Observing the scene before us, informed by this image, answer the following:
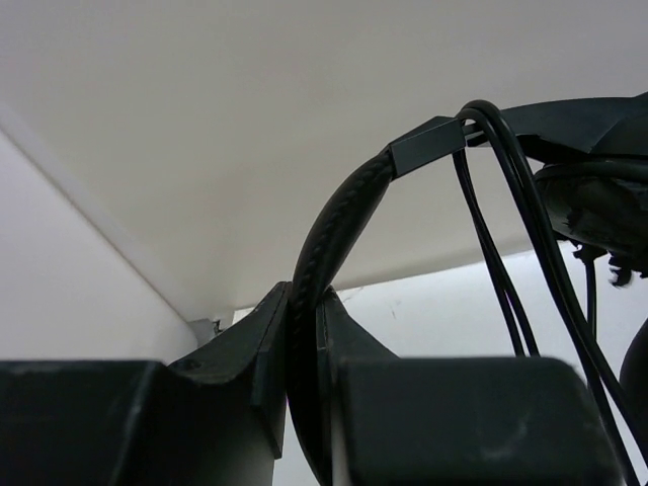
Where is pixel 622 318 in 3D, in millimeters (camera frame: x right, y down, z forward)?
(389, 92, 515)

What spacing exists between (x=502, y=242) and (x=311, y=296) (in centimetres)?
59.8

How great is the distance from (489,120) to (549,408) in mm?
106

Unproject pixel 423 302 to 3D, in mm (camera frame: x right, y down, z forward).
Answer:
(154, 84, 625)

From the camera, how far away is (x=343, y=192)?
11.4cm

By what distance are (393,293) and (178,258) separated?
1.167ft

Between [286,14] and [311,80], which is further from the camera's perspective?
[311,80]

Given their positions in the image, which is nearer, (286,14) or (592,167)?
(592,167)

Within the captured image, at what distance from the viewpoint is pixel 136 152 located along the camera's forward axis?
0.499m

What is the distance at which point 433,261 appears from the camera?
663 mm

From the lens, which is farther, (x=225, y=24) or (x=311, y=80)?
(x=311, y=80)

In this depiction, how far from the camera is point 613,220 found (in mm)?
122

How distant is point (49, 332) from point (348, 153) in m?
0.436

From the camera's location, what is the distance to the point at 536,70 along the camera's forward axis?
1.426 ft

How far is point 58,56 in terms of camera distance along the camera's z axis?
1.376 ft

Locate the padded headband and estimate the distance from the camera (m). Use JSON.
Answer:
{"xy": [322, 238], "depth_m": 0.113}

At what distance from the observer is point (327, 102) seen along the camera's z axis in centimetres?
45.6

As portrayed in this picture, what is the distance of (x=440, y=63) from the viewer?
42.7cm
